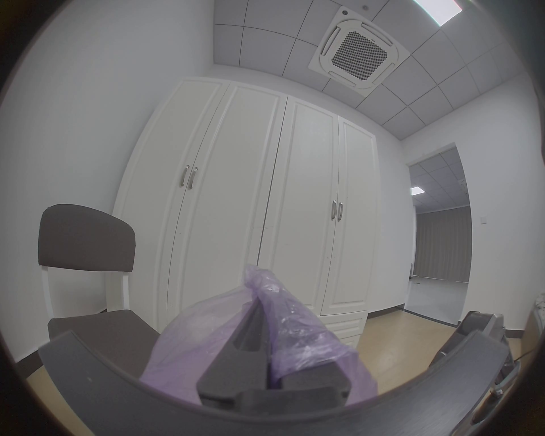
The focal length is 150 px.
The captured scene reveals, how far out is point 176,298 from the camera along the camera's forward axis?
0.561m

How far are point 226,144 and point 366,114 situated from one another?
246.8 cm

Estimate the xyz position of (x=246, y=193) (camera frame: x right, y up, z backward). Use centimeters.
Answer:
(-12.2, 12.0, -69.0)

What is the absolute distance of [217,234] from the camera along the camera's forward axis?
2.102ft

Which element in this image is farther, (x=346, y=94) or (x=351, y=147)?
(x=346, y=94)

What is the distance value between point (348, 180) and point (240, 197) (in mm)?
658

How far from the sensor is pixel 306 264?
0.725 metres

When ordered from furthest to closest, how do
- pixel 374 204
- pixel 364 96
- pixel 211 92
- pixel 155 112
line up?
pixel 364 96 → pixel 374 204 → pixel 211 92 → pixel 155 112

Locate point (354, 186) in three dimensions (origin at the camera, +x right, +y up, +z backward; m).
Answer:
(0.528, 0.210, -0.853)

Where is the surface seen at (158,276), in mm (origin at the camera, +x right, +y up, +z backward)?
(-529, -268, -554)

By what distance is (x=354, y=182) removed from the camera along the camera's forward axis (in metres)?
0.856

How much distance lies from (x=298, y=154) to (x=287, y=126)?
0.659ft

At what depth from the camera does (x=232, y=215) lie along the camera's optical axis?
26.15 inches

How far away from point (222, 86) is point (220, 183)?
2.280 ft

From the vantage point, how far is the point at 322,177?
2.623 ft

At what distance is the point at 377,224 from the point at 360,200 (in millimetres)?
211

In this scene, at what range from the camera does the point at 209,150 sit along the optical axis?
0.668 m

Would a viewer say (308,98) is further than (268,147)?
Yes

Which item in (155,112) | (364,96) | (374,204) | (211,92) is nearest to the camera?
(155,112)

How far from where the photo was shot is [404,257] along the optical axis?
1.675 metres

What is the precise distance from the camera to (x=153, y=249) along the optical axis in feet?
1.842

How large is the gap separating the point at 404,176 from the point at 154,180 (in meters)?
3.095

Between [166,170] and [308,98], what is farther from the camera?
[308,98]
